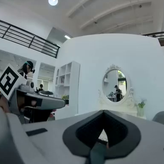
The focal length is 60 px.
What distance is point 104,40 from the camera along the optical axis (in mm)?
1263

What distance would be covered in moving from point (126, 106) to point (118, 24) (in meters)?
4.54

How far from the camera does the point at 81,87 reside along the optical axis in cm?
156.2

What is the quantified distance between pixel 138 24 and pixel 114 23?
1.63m

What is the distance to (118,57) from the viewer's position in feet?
3.21

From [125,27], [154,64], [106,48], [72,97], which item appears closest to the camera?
[154,64]

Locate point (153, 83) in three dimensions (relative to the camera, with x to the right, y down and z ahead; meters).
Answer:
(0.995, 0.038, 0.554)

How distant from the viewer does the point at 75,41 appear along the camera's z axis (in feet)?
7.03

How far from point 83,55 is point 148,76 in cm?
158.7

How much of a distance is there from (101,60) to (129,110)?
108.9cm

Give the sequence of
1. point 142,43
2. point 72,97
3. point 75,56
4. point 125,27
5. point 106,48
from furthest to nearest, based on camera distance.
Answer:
1. point 125,27
2. point 75,56
3. point 72,97
4. point 106,48
5. point 142,43

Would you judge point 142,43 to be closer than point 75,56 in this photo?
Yes

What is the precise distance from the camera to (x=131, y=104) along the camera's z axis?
29.46 inches

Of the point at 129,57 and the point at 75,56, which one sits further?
the point at 75,56

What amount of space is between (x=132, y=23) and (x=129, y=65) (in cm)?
404.1

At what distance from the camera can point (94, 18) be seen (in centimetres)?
281.6

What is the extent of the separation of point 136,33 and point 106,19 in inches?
81.54

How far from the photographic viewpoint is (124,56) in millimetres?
905

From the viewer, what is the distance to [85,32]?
3.80 meters

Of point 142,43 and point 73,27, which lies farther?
point 73,27

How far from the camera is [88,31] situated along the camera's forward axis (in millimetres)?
3665

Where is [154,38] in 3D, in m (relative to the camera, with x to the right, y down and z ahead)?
(1.228, -0.799, 0.502)

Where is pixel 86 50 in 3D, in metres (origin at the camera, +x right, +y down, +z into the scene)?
(0.085, -0.846, 1.629)
